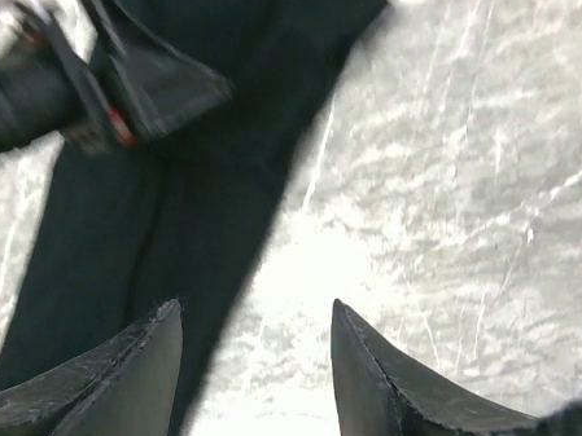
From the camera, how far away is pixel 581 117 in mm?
335

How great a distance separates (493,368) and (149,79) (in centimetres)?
28.9

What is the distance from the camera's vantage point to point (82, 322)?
1.450ft

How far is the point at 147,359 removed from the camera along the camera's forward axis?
10.7 cm

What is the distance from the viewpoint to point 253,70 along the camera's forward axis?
0.423m

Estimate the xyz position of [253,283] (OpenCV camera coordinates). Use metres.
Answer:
(-0.029, 0.052, 0.393)

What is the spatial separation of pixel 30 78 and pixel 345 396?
11.56 inches

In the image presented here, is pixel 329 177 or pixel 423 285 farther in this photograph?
pixel 329 177

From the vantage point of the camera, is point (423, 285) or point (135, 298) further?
point (135, 298)

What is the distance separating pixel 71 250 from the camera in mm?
461

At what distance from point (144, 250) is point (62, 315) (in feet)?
0.338

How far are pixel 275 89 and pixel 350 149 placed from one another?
81mm

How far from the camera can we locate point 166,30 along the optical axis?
0.463 m

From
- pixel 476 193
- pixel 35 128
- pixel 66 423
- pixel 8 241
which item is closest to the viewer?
pixel 66 423

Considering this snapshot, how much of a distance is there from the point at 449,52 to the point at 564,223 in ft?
0.471

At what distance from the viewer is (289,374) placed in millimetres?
369

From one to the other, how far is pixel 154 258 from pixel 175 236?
2.7cm

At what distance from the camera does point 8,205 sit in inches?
19.86

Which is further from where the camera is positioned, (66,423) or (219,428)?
(219,428)

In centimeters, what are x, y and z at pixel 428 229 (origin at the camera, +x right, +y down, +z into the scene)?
(9.4, 0.8, 35.5)

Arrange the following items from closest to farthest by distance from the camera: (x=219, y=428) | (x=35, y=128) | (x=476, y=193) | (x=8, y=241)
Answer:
(x=35, y=128) → (x=476, y=193) → (x=219, y=428) → (x=8, y=241)

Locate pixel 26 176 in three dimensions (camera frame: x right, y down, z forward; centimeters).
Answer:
(-26.5, -4.1, 50.2)

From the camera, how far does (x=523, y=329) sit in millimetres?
322
